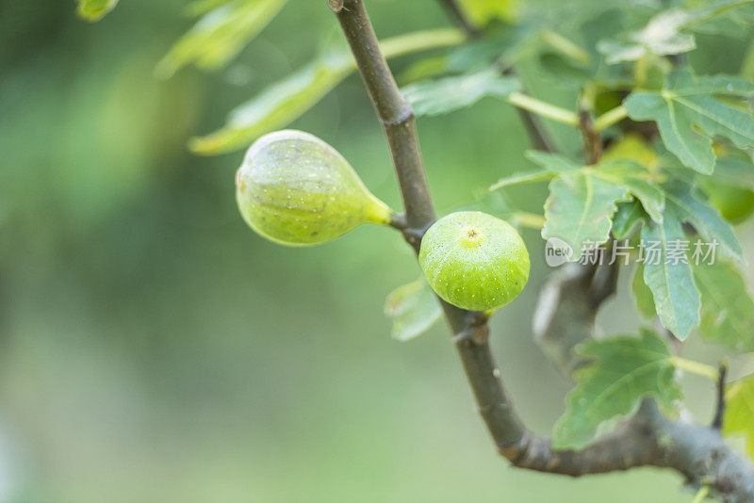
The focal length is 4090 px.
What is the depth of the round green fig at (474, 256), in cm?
125.6
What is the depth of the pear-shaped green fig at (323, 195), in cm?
128.7
